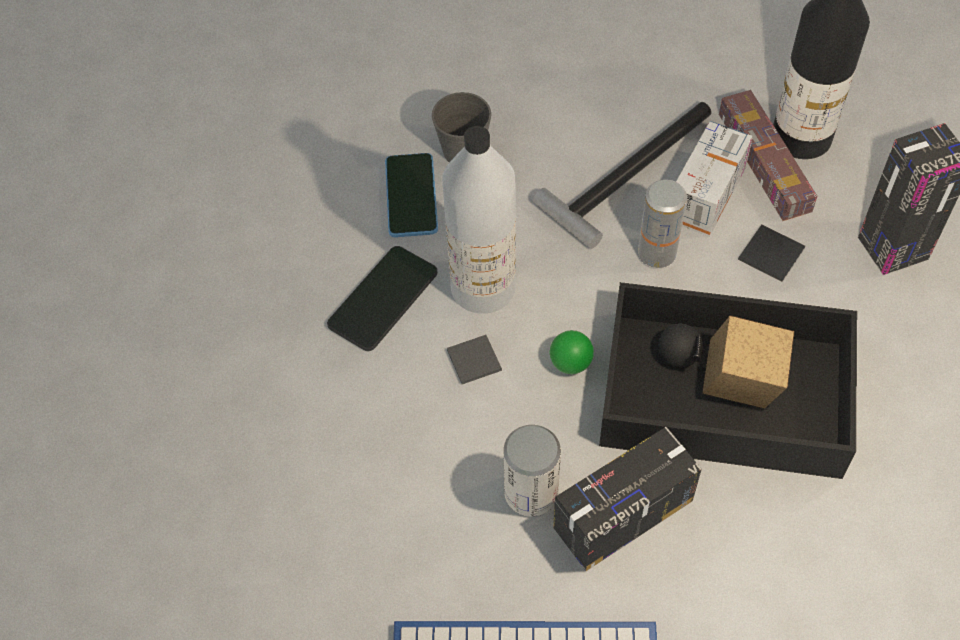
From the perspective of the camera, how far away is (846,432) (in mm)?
1534

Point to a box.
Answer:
[625, 498]

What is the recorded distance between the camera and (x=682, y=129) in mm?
1837

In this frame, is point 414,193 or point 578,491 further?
point 414,193

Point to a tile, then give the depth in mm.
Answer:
(771, 253), 1737 mm

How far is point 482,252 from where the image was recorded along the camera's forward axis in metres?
1.58

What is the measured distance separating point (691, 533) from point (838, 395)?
0.27 metres

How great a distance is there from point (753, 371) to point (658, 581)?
0.899ft

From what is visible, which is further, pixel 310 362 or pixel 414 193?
pixel 414 193

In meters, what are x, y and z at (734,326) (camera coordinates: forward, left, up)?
(1.540, -0.309, -0.008)

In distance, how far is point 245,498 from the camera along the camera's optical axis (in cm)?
156.7

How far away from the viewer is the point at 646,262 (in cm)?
172.9

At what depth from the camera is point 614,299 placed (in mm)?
1710

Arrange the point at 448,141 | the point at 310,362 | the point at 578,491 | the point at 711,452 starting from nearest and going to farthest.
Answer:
the point at 578,491
the point at 711,452
the point at 310,362
the point at 448,141

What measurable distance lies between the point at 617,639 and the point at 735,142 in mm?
710

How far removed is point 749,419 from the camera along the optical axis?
1.60m

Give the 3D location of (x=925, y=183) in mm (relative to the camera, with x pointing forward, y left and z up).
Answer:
(1554, -545, 167)

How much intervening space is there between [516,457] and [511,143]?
582 mm

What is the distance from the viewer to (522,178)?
1.82 m
